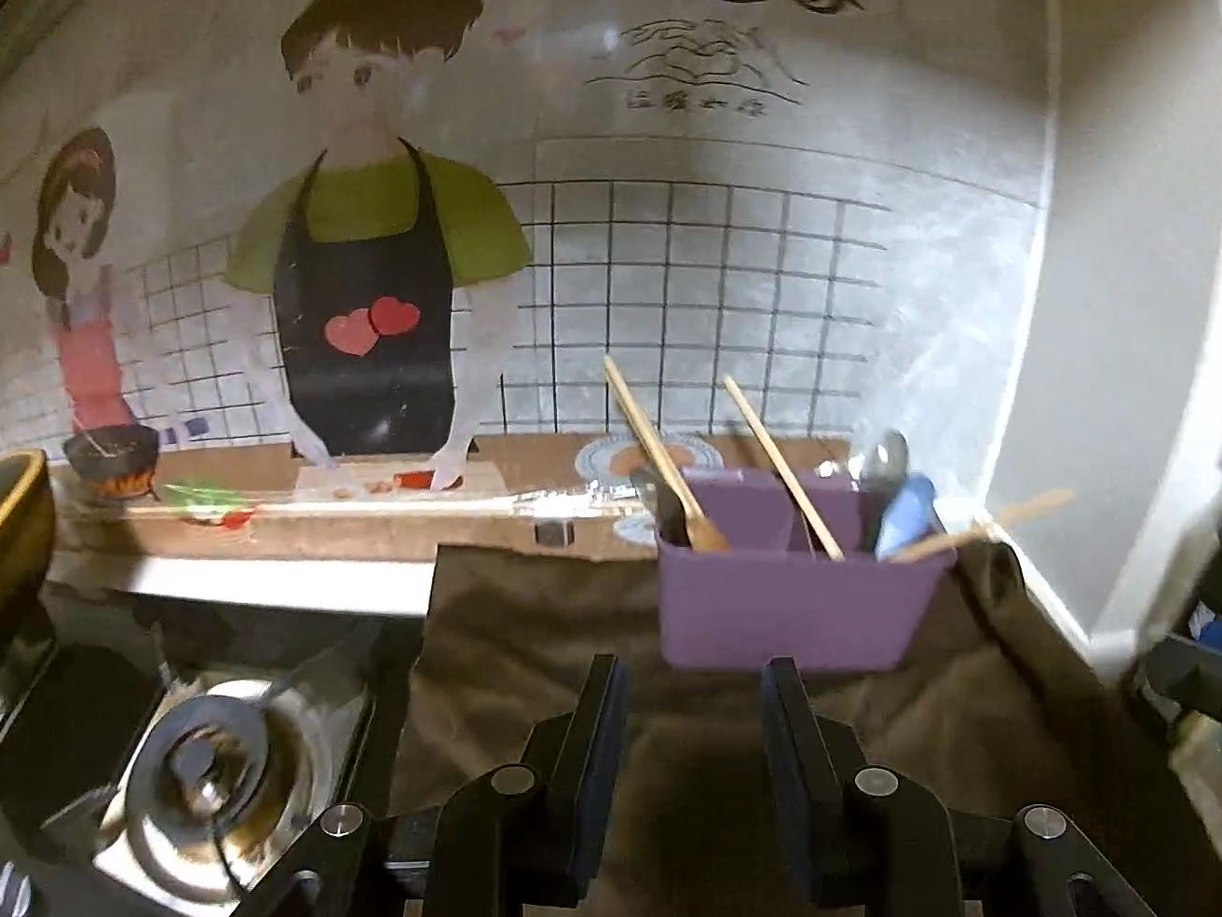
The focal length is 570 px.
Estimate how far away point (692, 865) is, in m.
0.261
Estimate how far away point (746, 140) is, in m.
0.330
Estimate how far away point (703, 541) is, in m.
0.373
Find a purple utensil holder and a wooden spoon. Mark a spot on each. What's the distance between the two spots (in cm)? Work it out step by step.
Purple utensil holder: at (762, 599), depth: about 34.6 cm
Wooden spoon: at (695, 515), depth: about 37.6 cm
Difference in the image plane: about 6.6 cm
Depth difference = 37.6 - 34.6 = 3.0 cm
Distance = sqrt(difference in the image plane^2 + depth difference^2) = sqrt(6.6^2 + 3.0^2) = 7.2 cm
